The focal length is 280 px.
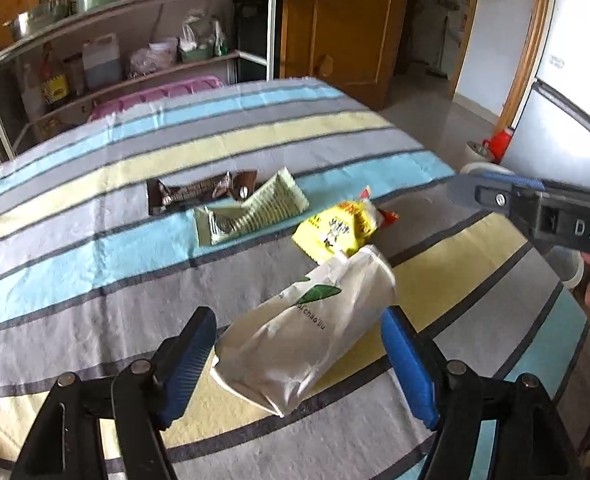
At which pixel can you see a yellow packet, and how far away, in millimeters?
(337, 229), 160 millimeters

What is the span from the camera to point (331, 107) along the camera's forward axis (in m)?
0.329

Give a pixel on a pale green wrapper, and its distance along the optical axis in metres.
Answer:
(251, 215), 0.176 metres

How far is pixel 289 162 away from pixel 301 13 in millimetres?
1088

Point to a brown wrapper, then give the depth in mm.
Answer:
[201, 192], 192 mm

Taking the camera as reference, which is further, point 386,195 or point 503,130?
point 503,130

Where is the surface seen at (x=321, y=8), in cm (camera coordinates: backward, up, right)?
(-90.0, 99.6, 11.1)

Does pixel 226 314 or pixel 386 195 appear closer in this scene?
pixel 226 314

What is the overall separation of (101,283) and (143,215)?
0.062 meters

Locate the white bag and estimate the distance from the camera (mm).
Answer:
(308, 329), 104 mm

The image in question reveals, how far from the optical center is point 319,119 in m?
0.300

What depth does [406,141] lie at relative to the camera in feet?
0.927

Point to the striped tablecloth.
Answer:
(74, 242)

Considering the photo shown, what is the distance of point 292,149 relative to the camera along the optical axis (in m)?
0.252

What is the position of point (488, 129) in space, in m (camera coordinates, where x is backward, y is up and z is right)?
(-1.741, 0.891, 1.569)

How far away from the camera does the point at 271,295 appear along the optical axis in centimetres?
15.2

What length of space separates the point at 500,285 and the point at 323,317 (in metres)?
0.146

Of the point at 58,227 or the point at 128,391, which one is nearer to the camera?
the point at 128,391

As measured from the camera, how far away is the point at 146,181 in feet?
0.698

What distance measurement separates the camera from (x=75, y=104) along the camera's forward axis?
74.7 centimetres

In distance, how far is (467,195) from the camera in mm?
136

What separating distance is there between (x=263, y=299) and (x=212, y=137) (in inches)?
7.46
